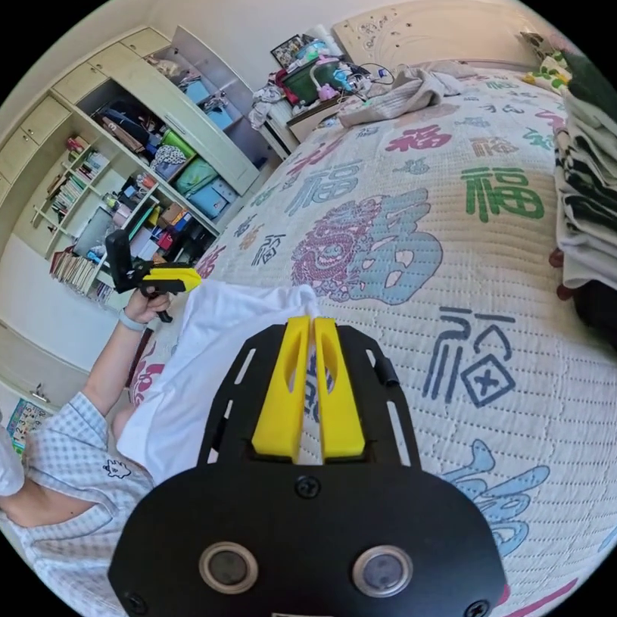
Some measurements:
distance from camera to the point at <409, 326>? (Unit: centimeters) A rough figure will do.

~15 centimeters

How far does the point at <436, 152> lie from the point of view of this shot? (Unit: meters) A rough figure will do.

~0.23 meters

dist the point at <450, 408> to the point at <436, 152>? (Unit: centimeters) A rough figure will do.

~33 centimeters

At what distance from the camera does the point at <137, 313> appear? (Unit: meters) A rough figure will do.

~0.33 meters

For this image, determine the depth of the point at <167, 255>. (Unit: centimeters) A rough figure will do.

~185 centimeters

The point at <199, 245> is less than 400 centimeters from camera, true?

Yes

